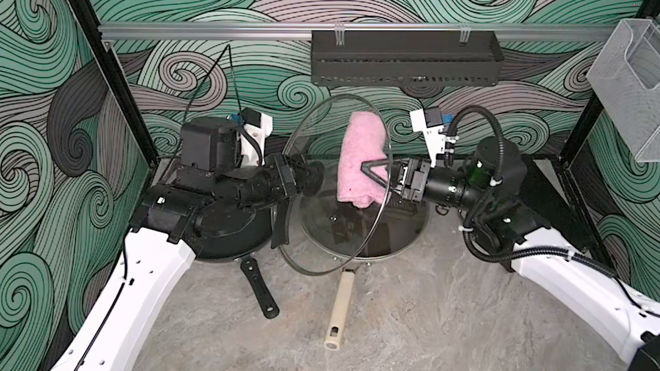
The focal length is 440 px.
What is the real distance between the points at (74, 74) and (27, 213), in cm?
31.7
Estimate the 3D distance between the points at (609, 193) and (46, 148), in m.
1.270
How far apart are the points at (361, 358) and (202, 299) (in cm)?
36.9
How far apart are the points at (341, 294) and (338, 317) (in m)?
0.049
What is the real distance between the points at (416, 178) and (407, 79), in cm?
36.0
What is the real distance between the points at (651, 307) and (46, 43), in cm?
105.4
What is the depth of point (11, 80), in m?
0.749
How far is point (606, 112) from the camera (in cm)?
94.6
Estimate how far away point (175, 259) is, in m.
0.465
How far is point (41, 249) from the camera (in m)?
0.829
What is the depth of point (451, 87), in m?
1.117
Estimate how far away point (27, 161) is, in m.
0.791
